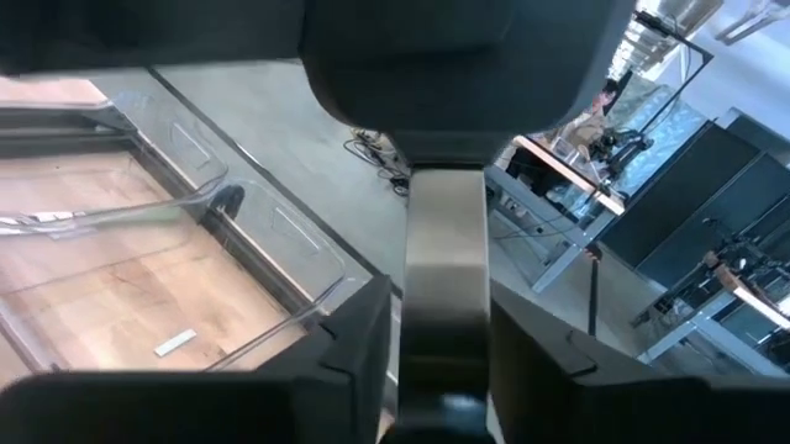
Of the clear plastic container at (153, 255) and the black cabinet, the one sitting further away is the black cabinet.
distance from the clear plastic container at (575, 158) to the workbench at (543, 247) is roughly 0.890 m
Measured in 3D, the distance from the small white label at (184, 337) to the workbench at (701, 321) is 3.368 m.
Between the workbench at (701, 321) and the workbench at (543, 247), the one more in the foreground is the workbench at (701, 321).
